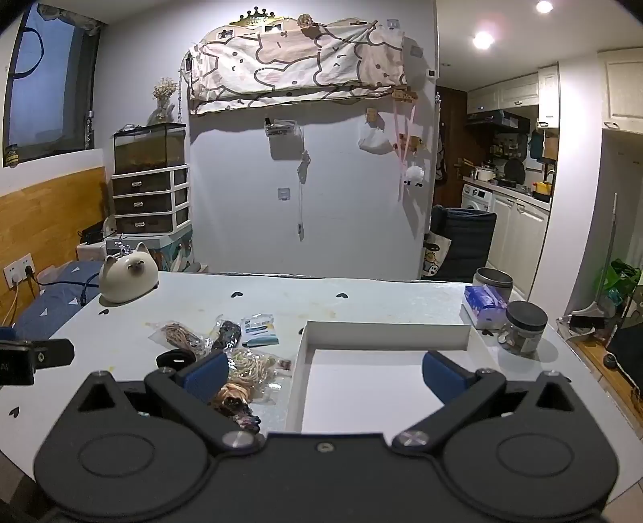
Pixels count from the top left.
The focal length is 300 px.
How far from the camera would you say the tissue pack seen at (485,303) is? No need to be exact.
approx. 60 centimeters
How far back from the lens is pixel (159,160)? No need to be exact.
approx. 107 centimeters
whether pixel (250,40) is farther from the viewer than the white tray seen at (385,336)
yes
